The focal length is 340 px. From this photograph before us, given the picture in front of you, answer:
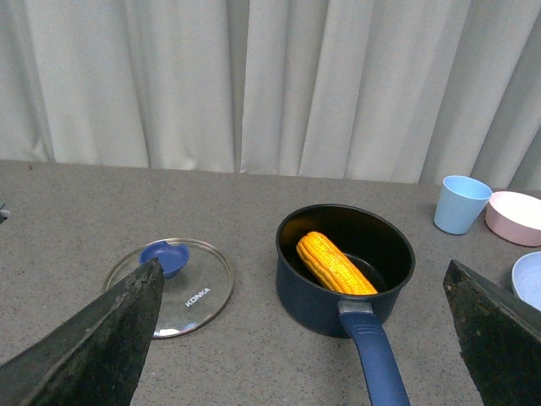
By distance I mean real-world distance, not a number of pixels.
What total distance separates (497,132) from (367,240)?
44.5 cm

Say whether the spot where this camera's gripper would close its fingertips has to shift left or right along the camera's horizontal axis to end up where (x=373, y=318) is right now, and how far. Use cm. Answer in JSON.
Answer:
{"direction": "right", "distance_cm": 9.1}

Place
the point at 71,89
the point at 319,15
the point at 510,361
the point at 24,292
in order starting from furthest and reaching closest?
the point at 71,89 > the point at 319,15 > the point at 24,292 > the point at 510,361

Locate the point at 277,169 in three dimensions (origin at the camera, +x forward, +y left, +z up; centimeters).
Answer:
(73.3, -1.6, 8.4)

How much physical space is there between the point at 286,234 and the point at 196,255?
145 mm

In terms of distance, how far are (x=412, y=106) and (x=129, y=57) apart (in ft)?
1.754

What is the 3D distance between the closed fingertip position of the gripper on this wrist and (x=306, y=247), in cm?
35.9

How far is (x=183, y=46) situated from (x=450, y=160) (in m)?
0.587

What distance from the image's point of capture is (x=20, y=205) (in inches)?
23.18

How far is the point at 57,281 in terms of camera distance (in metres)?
0.450

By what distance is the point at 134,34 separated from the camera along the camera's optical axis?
1.942 ft

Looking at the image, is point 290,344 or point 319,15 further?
point 319,15

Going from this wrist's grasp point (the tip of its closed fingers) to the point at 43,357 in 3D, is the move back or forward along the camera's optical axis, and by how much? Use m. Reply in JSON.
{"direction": "back", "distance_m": 0.039}

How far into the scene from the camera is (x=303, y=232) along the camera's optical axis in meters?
0.482

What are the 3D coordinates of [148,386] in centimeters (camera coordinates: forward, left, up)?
(34.2, 12.5, -18.1)

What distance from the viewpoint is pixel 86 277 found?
0.458 m

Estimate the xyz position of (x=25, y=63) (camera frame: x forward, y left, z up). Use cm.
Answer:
(62.8, 45.9, 27.2)

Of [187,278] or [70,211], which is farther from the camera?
[70,211]

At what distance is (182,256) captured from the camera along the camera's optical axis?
1.414 feet

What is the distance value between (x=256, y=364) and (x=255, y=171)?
43.7cm

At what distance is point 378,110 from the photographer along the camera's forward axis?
0.652 metres

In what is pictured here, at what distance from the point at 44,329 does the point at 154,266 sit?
39.7 cm

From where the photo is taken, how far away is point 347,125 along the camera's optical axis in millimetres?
660

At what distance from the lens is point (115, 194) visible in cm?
63.4

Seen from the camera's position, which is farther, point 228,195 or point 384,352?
point 228,195

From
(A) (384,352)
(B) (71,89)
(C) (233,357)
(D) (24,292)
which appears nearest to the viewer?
(A) (384,352)

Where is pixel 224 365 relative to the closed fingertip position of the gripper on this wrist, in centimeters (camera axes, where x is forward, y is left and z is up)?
(26.4, 6.0, -15.3)
